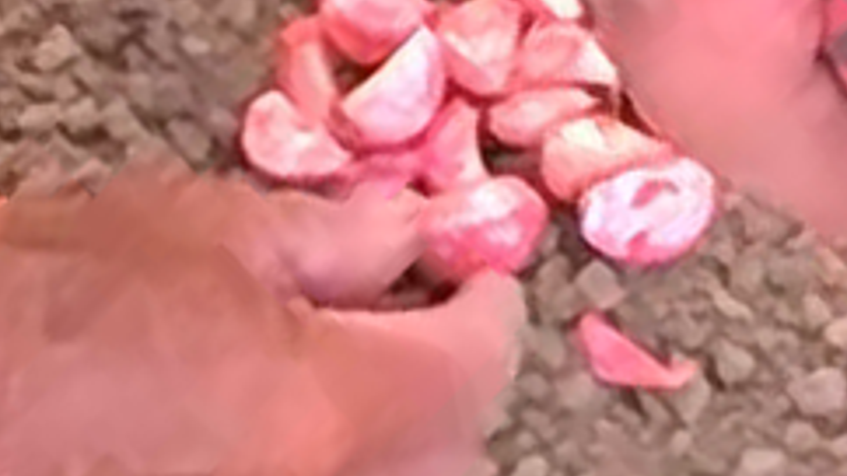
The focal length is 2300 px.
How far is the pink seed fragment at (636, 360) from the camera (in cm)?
48.8
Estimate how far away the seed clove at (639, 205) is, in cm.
49.0
